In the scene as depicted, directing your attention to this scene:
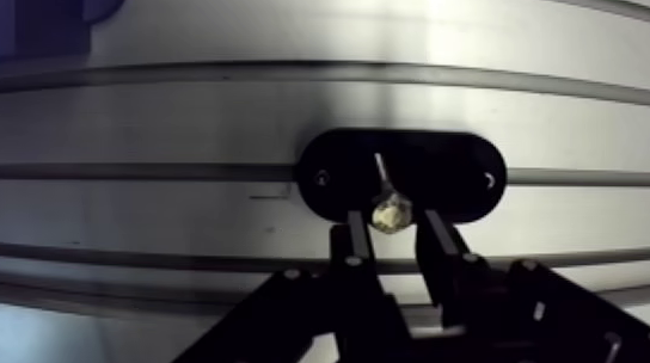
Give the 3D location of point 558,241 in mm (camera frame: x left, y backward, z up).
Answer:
(-135, -239, -34)

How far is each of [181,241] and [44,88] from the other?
0.369 feet

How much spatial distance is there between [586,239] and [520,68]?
11.0 centimetres

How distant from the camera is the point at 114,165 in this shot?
0.737 ft

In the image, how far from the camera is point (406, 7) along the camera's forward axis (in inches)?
8.07

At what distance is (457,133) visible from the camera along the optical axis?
0.217 metres

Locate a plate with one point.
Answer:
[454,171]

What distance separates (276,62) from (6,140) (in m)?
0.161

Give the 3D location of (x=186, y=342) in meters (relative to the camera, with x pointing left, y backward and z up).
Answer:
(0.077, -0.237, -0.090)

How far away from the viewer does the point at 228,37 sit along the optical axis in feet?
0.675

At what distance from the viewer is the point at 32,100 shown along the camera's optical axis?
209mm

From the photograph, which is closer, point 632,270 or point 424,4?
point 424,4

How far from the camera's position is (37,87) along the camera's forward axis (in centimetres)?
20.9

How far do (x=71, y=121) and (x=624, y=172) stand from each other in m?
0.316

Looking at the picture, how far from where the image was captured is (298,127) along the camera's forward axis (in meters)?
0.218

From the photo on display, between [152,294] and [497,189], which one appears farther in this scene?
[152,294]

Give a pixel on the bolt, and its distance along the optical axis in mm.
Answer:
(390, 211), 183 mm

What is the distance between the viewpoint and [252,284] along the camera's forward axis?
241 millimetres

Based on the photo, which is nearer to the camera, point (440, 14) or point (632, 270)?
point (440, 14)
